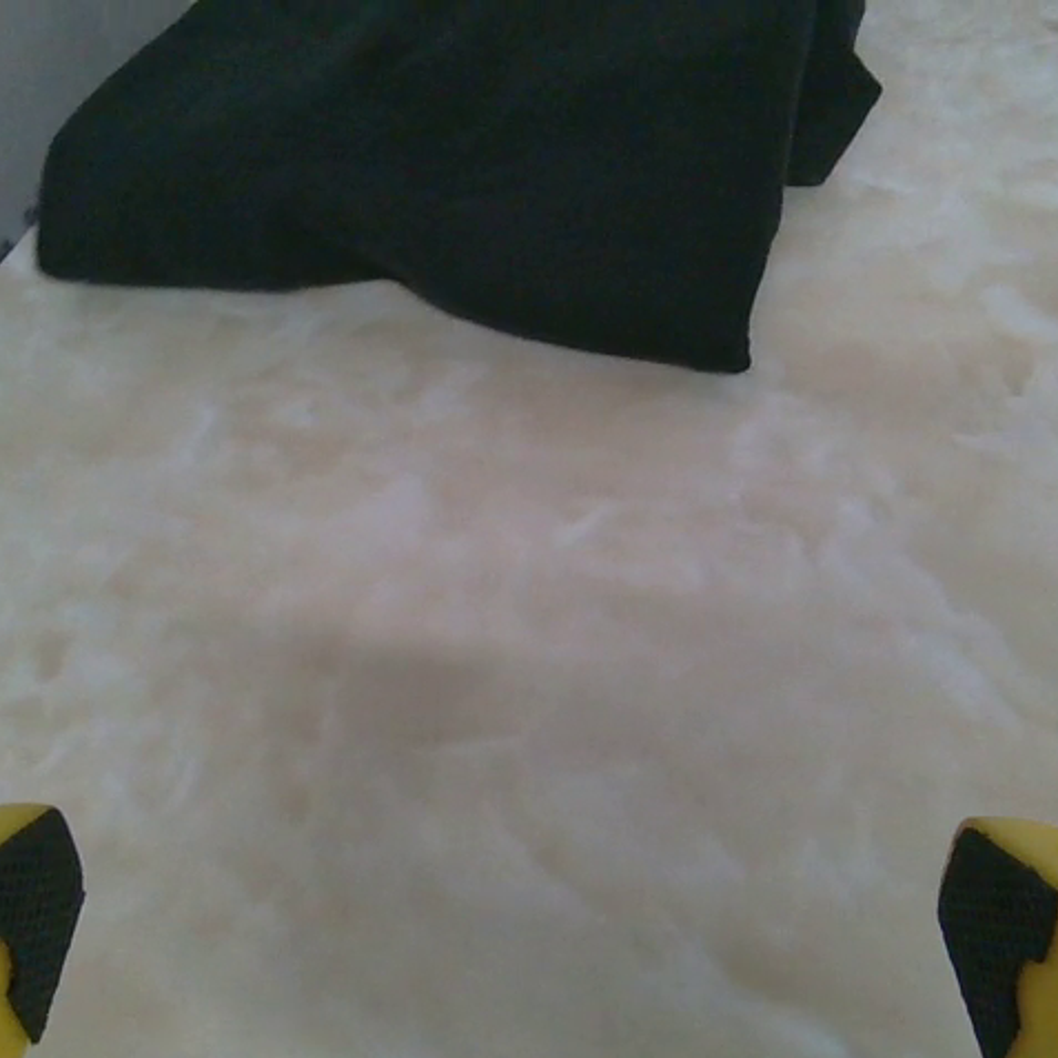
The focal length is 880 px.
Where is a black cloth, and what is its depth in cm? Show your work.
Position in the image: (566, 167)
Edge pixels: (43, 186), (784, 186)
Size in pixels = 784 - 43 = 741 px
Actual size: about 22.3 cm
Distance from the camera = focal length * actual size / size in pixels = 880 * 22.3 / 741 = 26.5 cm
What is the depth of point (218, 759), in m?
0.193
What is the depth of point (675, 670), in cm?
19.2
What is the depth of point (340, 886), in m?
0.175
